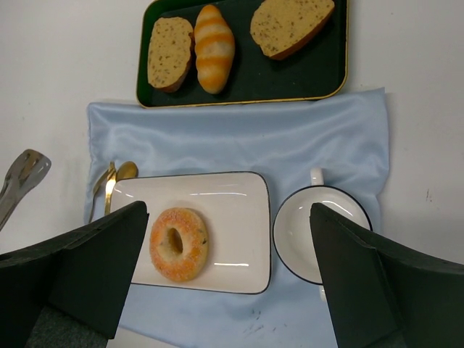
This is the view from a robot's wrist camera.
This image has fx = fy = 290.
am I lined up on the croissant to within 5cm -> no
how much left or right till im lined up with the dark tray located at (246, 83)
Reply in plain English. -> The left/right gap between the gripper fingers and the dark tray measures 1.6cm to the right.
